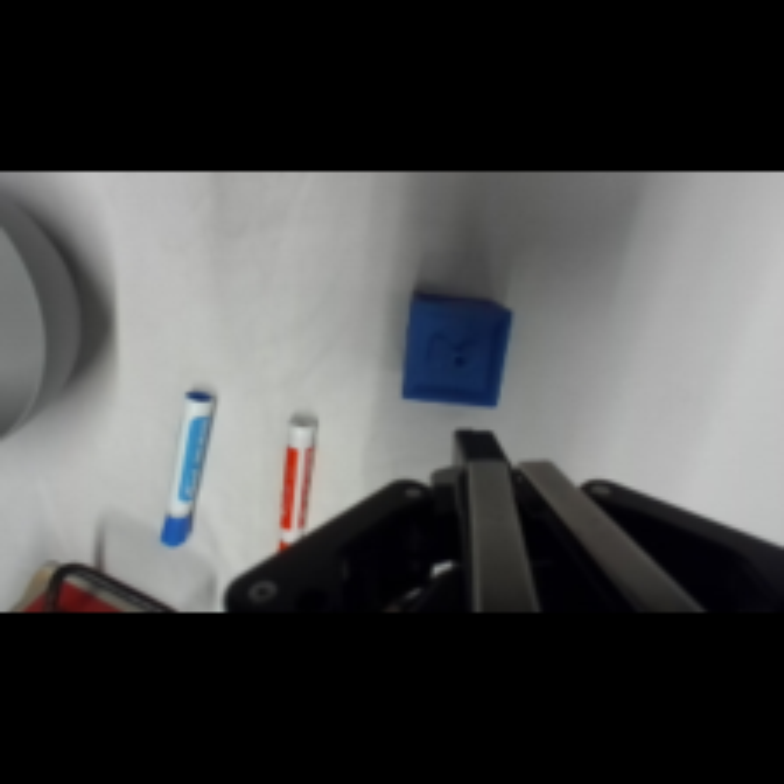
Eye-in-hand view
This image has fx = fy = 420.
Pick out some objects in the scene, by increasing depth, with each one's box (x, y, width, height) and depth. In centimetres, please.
1. gray round container: [0, 200, 80, 238]; 21.8 cm
2. blue cube: [402, 294, 109, 112]; 22.6 cm
3. blue and white marker: [161, 392, 56, 158]; 28.2 cm
4. red and white marker: [280, 416, 38, 137]; 28.7 cm

